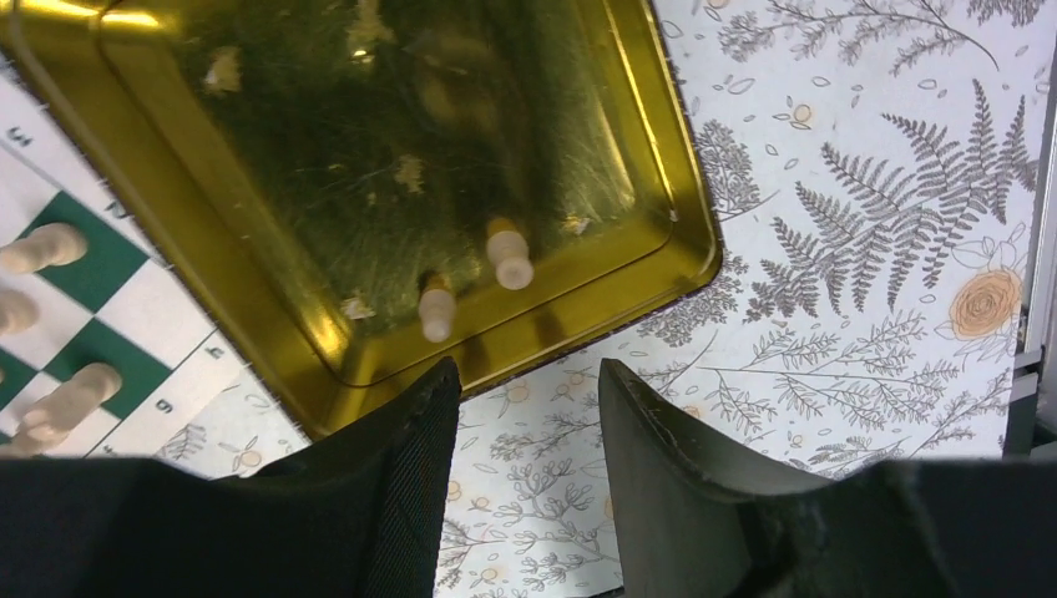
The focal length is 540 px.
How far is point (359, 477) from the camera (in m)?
0.068
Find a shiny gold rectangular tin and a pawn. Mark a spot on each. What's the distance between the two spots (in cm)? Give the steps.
Shiny gold rectangular tin: at (313, 136), depth: about 20.5 cm
Pawn: at (507, 246), depth: about 22.0 cm
Difference in the image plane: about 8.4 cm
Depth difference = 22.0 - 20.5 = 1.5 cm
Total distance = sqrt(difference in the image plane^2 + depth difference^2) = sqrt(8.4^2 + 1.5^2) = 8.5 cm
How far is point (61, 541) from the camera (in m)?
0.031
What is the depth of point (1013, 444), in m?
0.346
